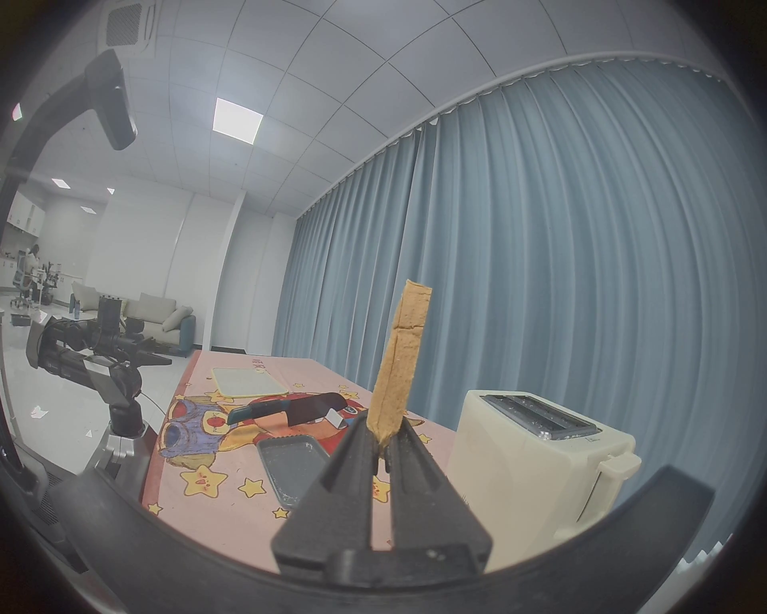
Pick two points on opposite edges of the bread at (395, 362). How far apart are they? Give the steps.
True span ≈ 1.4 cm
Opposite edges: (382, 360), (415, 367)
Span in pixels = √((415 - 382)² + (367 - 360)²) = 34 px
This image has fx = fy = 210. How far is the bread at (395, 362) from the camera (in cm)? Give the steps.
Depth = focal length · true span / span in pixels = 210 · 1.4 / 34 = 8.6 cm
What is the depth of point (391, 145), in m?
1.84
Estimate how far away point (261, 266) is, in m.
3.52
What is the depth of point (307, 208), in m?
3.44
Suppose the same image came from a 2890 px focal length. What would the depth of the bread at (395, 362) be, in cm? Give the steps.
Depth = focal length · true span / span in pixels = 2890 · 1.4 / 34 = 119.0 cm
